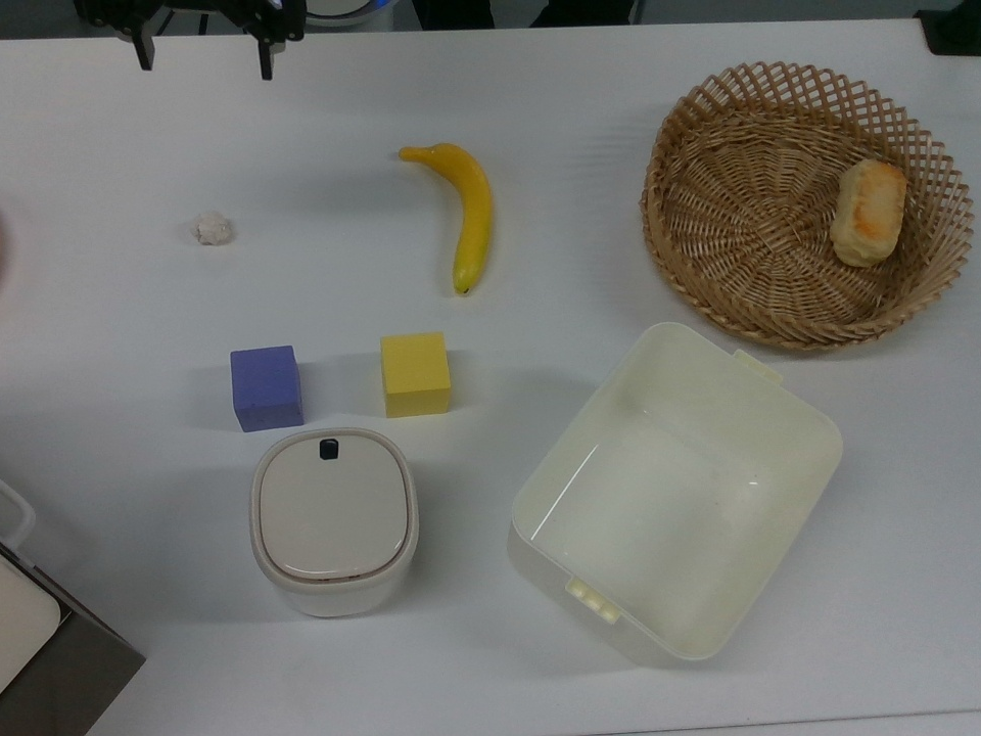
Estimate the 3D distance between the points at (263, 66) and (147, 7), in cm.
9.0
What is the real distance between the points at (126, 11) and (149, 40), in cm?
3.7
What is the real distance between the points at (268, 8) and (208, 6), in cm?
4.4
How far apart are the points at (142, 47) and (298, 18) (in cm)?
12.0
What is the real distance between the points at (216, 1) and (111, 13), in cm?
8.3
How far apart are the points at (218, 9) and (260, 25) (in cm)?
3.1
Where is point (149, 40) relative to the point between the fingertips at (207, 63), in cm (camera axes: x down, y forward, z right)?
-1.3, -1.2, -4.0
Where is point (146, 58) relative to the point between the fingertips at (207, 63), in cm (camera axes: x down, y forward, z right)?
0.2, -1.8, -4.0
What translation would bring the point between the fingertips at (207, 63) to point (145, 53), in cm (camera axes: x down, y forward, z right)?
-0.1, -2.0, -4.1
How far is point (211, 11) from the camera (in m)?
0.614
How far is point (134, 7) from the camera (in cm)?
60.8
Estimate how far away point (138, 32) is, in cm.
63.8
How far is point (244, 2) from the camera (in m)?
0.619
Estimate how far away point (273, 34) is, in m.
0.631
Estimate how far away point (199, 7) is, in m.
0.611
